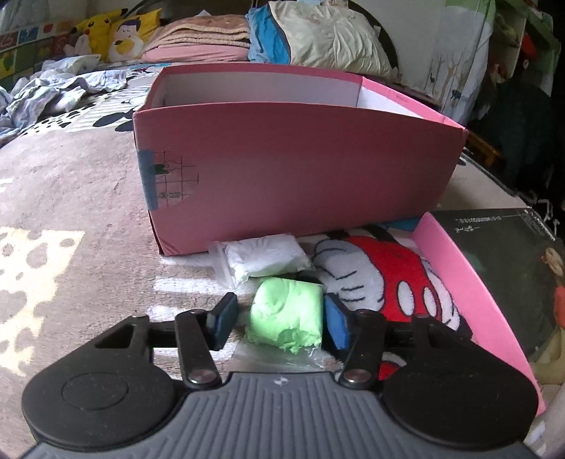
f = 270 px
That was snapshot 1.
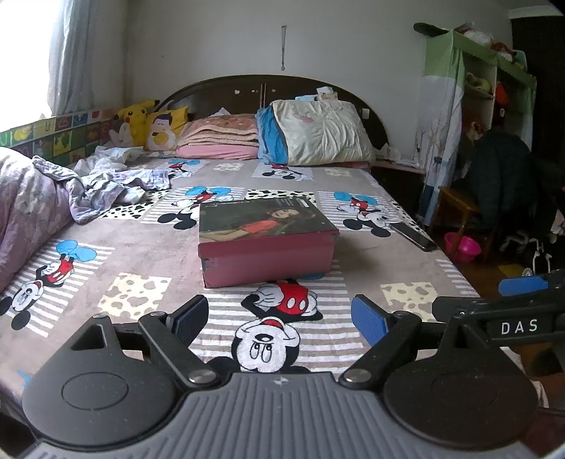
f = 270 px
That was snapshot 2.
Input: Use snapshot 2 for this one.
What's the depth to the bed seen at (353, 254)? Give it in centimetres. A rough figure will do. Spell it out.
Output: Sixty-four centimetres.
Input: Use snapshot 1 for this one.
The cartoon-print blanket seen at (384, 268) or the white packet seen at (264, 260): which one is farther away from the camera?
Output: The cartoon-print blanket.
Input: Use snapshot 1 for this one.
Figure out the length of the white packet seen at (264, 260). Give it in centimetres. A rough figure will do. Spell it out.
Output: Six centimetres.
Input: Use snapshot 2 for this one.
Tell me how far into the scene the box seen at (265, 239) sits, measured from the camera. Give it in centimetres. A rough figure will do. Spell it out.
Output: Forty-nine centimetres.
